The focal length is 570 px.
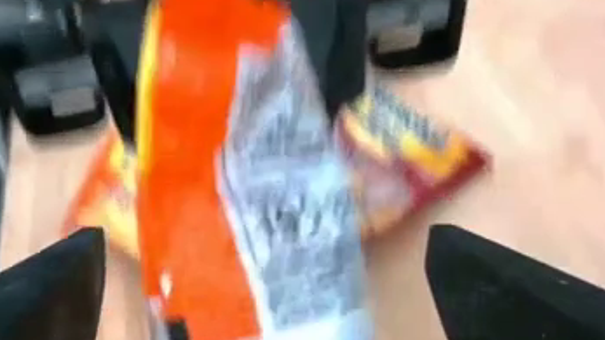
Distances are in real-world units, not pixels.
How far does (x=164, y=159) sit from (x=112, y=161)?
0.469m

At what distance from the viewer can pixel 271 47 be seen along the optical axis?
0.094m

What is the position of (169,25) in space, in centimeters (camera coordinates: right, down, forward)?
(-2.2, -2.4, 9.0)

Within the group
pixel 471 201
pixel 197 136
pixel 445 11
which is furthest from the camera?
pixel 471 201

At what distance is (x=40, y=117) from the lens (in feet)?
0.695

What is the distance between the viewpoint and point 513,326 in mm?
87

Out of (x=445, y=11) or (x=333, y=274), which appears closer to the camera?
(x=333, y=274)

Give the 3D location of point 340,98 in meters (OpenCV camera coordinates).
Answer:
(0.012, -0.024, 0.189)

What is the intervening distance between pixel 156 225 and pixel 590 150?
0.399 metres

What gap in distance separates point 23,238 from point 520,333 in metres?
0.578

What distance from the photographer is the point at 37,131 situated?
215 millimetres

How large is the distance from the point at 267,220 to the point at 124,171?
1.489 ft

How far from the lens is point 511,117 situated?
452 millimetres

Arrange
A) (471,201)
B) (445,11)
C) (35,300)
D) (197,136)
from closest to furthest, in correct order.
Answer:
(35,300) → (197,136) → (445,11) → (471,201)

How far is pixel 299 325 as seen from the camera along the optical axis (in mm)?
88

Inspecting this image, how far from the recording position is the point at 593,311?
0.252 feet

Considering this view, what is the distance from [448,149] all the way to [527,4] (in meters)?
0.163

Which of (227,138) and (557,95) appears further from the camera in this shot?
(557,95)

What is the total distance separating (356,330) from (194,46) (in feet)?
0.171

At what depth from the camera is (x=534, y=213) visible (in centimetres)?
41.2

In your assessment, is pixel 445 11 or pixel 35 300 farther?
pixel 445 11

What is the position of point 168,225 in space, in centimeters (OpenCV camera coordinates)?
(-2.2, 0.9, 8.9)

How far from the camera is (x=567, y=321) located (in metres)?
0.076
